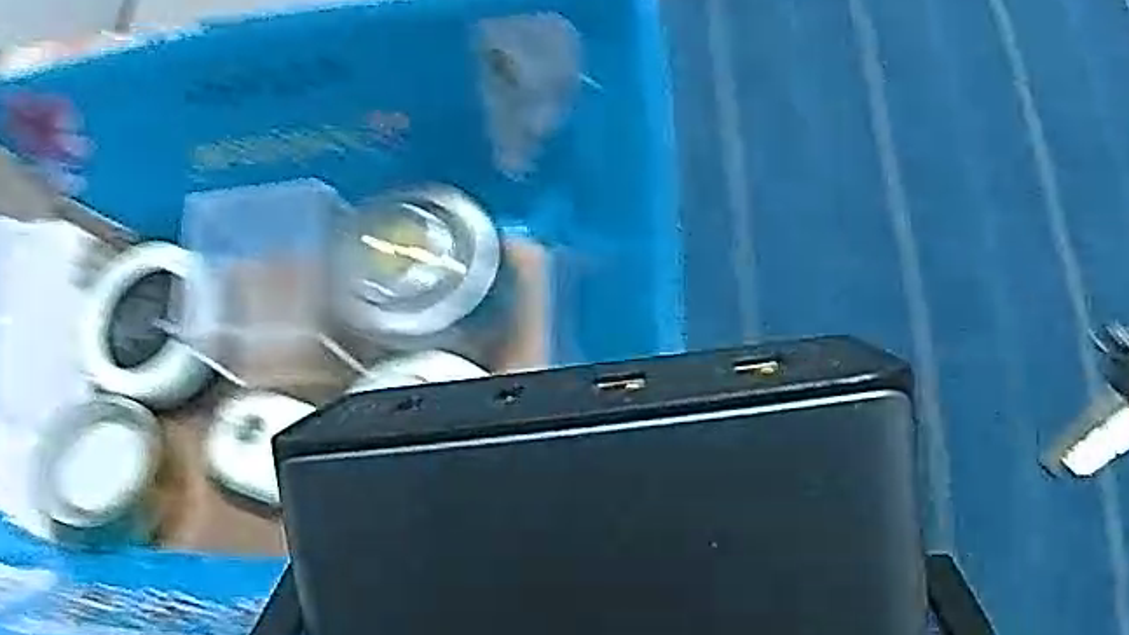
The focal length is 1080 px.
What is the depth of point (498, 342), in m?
0.42
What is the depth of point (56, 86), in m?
0.42
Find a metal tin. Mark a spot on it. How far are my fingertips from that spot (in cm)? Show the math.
Where the fingertips would meet: pixel (628, 585), depth: about 12.9 cm
Metal tin: pixel (423, 259), depth: about 40.0 cm
Forward = object depth - fingertip depth = 40.0 - 12.9 = 27.1 cm
Right of the fingertips: about -7.5 cm
Down from the fingertips: about -4.8 cm
Total distance = sqrt(forward^2 + right^2 + down^2) = sqrt(27.1^2 + (-7.5)^2 + (-4.8)^2) = 28.5 cm
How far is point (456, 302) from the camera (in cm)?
39.4
